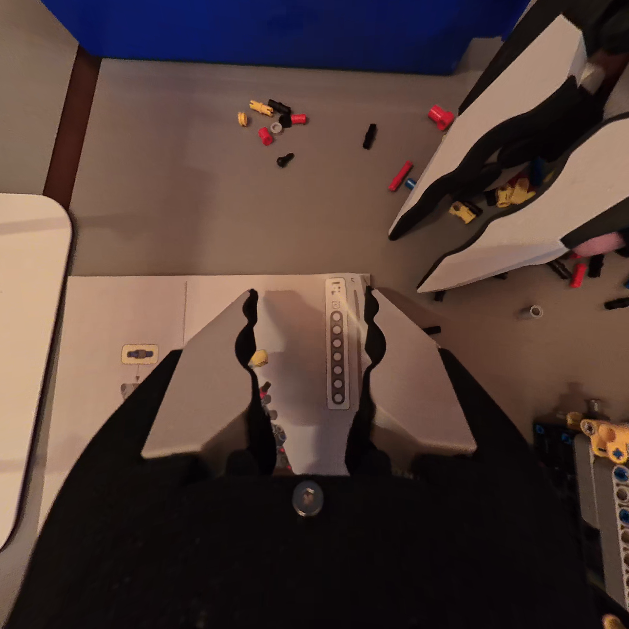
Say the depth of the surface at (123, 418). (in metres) 0.068 m
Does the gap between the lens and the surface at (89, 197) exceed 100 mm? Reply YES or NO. YES
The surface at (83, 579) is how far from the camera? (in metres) 0.041 m
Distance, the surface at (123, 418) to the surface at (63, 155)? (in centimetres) 22.1 cm
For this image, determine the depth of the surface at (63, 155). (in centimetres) 18.5 cm
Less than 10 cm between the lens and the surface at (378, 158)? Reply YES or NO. NO
